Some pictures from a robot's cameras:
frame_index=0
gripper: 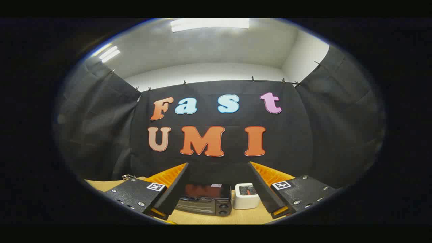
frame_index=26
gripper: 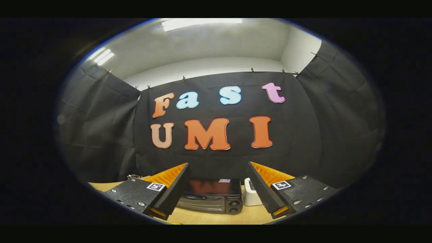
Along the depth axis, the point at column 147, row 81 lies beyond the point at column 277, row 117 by one hundred thirteen centimetres.
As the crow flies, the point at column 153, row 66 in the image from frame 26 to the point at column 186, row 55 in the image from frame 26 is ninety-five centimetres.
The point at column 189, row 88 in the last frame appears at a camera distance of one hundred fifteen centimetres.
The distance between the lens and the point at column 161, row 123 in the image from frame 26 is one hundred seven centimetres.
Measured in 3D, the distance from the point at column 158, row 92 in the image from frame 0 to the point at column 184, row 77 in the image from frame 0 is one hundred six centimetres.
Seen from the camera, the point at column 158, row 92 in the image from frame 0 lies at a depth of one hundred twenty-five centimetres.
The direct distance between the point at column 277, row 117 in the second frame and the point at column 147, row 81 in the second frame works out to two hundred seventy-three centimetres.
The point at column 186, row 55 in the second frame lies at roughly one hundred ninety-seven centimetres from the camera.
